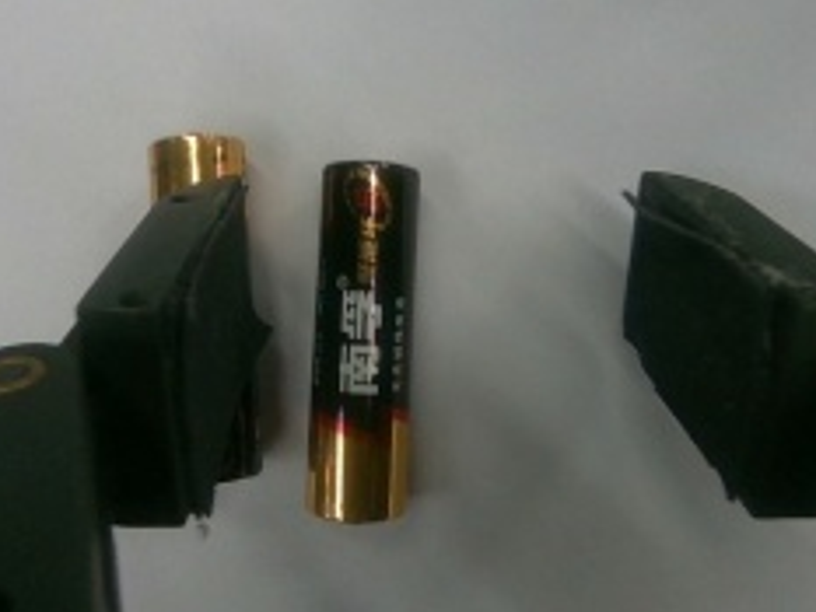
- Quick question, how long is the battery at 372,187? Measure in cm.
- about 5.0 centimetres
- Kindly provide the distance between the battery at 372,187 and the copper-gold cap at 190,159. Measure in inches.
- about 1.0 inches
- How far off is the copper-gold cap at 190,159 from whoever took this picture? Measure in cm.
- about 10.6 centimetres
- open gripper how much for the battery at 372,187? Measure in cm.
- about 1.3 centimetres
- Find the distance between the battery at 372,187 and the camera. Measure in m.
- about 0.105 metres
